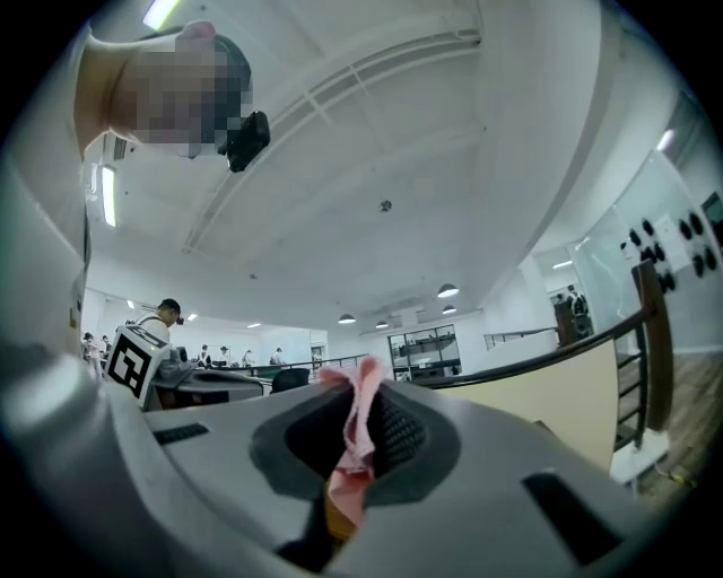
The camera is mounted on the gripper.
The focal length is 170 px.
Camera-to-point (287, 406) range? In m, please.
0.06m
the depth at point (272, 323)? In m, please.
4.22m
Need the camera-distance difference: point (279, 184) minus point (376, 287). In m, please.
-3.36m
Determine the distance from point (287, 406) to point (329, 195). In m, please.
3.04m
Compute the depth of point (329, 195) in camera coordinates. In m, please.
2.57m
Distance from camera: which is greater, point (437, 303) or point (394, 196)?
point (437, 303)
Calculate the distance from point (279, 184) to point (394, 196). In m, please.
1.90m
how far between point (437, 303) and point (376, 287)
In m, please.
2.66m
